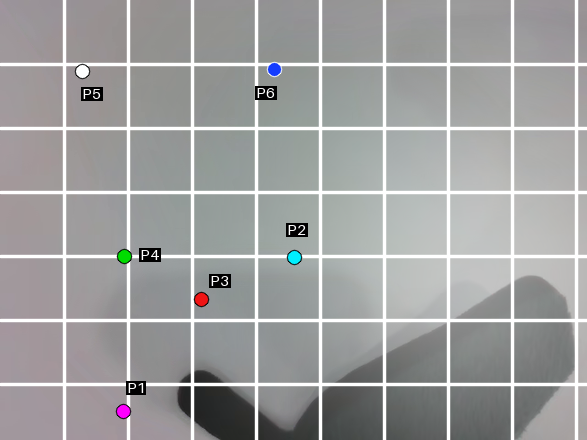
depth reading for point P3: 23 cm
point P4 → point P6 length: 11 cm
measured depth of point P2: 24 cm
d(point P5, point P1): 16 cm
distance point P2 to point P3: 4 cm
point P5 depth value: 27 cm
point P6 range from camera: 27 cm
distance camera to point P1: 22 cm
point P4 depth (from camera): 24 cm
